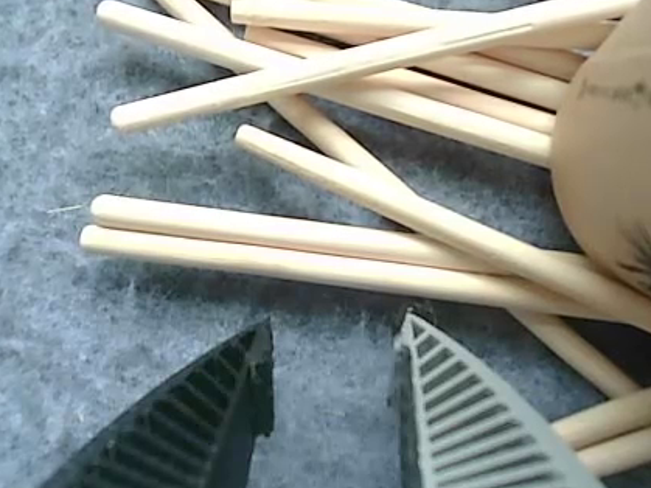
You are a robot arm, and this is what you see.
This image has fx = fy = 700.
Point column 345, row 250 has a depth from the camera of 125 millimetres.
A straight line from point column 543, row 193 to point column 496, row 191 would be 9 millimetres long.
The scene depth at point column 496, row 191 is 135 millimetres.
